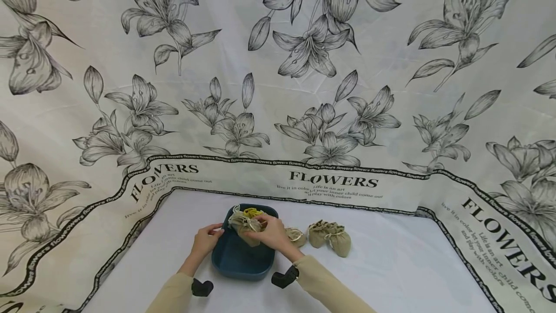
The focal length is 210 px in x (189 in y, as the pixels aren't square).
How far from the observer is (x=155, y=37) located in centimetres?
47.4

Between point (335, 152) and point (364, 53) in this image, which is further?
point (335, 152)

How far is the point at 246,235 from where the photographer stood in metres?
0.54

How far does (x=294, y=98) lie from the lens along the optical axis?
533mm

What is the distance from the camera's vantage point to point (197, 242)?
0.54 m

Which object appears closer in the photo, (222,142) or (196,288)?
(196,288)

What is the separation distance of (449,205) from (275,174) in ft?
1.95

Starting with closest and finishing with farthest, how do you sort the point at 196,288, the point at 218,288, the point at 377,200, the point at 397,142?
the point at 196,288, the point at 218,288, the point at 397,142, the point at 377,200

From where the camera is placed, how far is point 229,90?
54.7cm

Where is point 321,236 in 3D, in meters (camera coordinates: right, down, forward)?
(0.156, 0.266, 0.630)

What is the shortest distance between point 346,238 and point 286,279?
0.833ft

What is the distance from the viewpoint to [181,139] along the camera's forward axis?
0.65 metres

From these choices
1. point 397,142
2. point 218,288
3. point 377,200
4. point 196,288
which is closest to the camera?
point 196,288

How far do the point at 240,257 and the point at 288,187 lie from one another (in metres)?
0.29

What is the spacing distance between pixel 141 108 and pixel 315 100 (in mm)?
461

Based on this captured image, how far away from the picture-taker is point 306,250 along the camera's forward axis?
635 millimetres

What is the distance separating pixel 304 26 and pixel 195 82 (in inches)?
11.50

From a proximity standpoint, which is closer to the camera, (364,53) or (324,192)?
(364,53)

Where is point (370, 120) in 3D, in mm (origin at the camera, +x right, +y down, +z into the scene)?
(269, -108, 560)

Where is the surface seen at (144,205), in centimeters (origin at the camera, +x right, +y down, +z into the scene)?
(-40.1, 17.5, 67.1)

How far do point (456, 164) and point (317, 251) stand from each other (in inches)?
20.25

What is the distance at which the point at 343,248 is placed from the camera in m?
0.61

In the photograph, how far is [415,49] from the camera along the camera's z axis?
1.478ft
